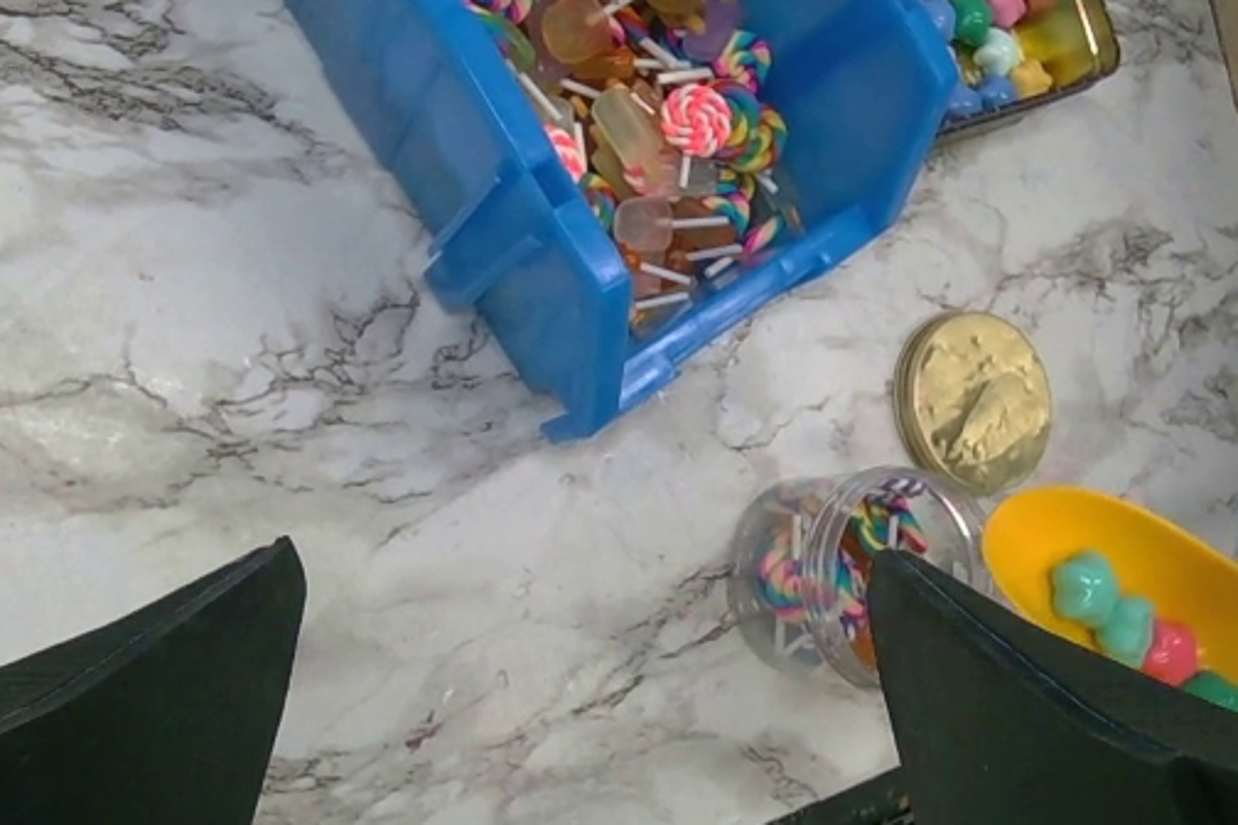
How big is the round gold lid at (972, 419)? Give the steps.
Actual size ≈ 8.3 cm
Edge pixels: (972, 310), (972, 494)
Size in the image = 494 - 310 = 184 px
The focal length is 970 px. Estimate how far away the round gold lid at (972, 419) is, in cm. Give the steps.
Distance from the camera = focal length · actual size / size in the image = 970 · 8.3 / 184 = 43.8 cm
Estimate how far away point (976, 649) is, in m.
0.104
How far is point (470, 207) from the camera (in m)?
0.264
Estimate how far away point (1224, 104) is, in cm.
54.5
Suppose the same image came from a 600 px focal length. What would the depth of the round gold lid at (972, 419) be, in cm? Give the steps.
Distance from the camera = focal length · actual size / size in the image = 600 · 8.3 / 184 = 27.1 cm
